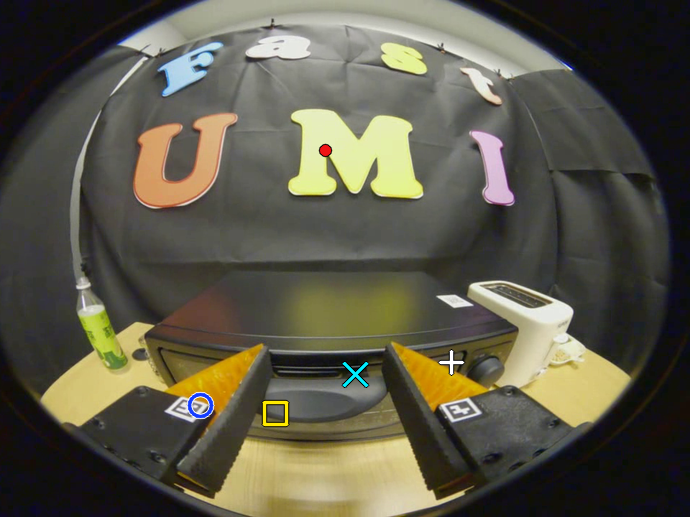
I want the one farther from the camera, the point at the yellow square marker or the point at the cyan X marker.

The point at the cyan X marker.

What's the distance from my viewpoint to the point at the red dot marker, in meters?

0.493m.

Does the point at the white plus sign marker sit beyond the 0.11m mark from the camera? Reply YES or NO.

YES.

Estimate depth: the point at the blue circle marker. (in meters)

0.057m.

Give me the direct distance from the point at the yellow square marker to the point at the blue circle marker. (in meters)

0.052m.

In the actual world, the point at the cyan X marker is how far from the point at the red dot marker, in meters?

0.527m.

